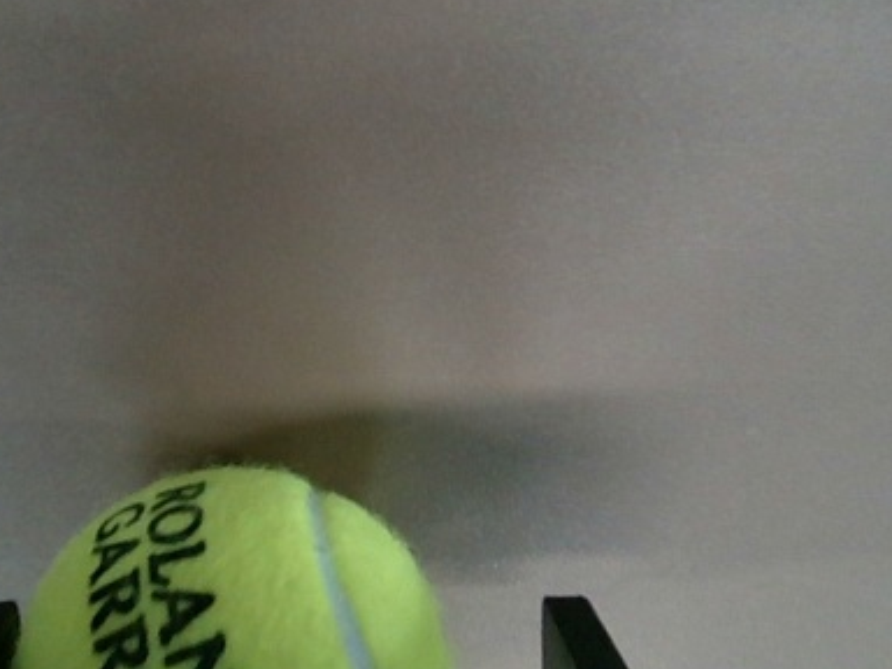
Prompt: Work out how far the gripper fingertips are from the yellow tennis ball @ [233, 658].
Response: From the fingertips, the distance to the yellow tennis ball @ [233, 658] comes to 5.2 cm.

